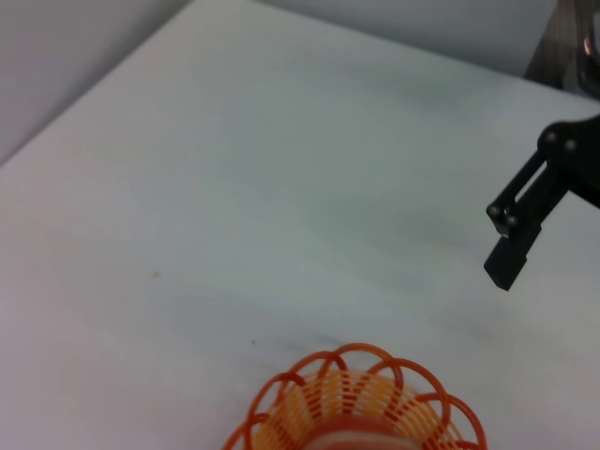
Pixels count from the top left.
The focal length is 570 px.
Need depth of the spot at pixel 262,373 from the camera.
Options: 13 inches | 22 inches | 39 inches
13 inches
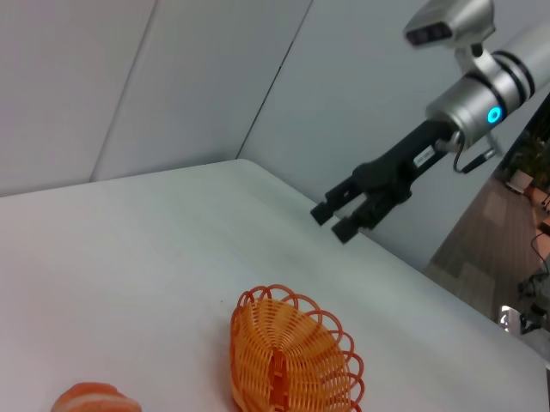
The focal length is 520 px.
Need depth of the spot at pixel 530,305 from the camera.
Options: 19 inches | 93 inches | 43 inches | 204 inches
93 inches
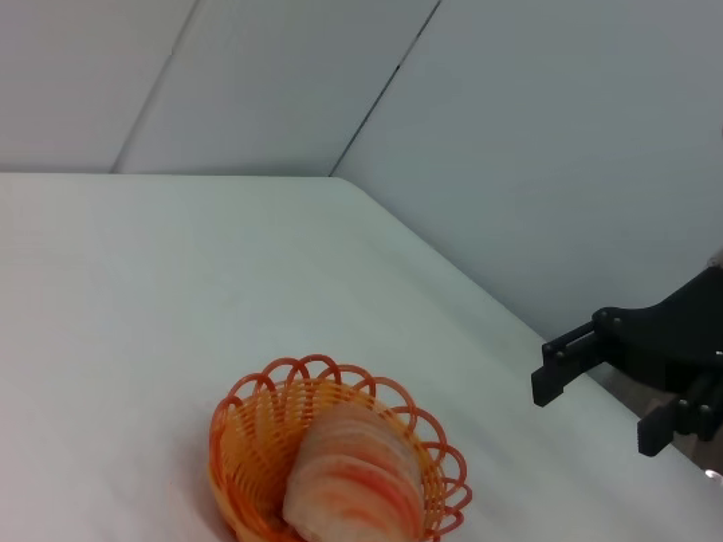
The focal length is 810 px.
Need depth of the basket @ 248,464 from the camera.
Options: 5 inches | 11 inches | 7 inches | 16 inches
16 inches
